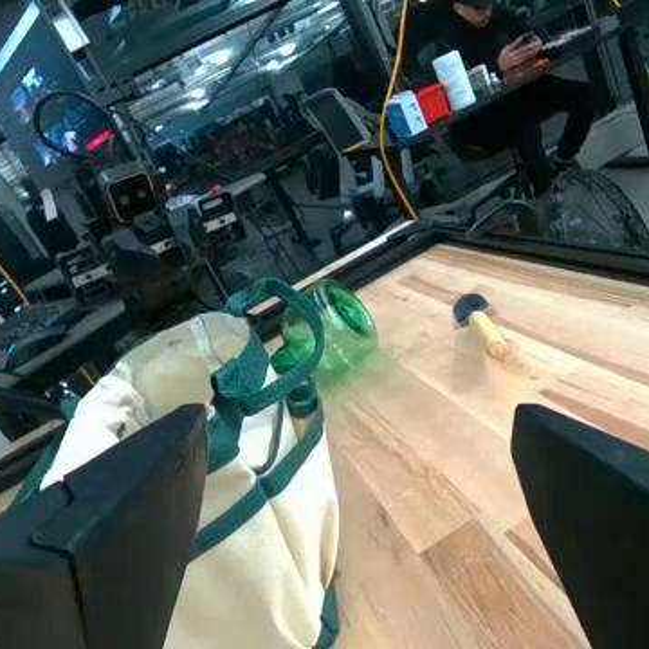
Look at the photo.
Distance from the claw tips to the bag at (255, 601) is estimated at 7.5 inches.
Relative to the jaws, the side-to-side position of the wooden handle at (487, 332) is 5.3 inches right.
